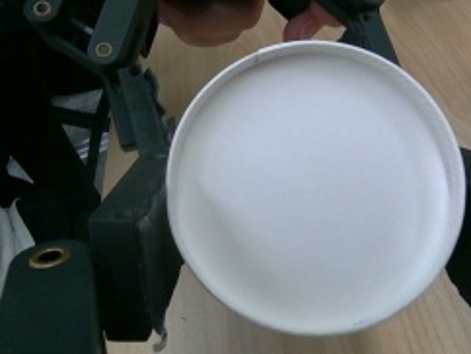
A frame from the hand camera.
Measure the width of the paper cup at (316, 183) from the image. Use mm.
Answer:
Approx. 55 millimetres.
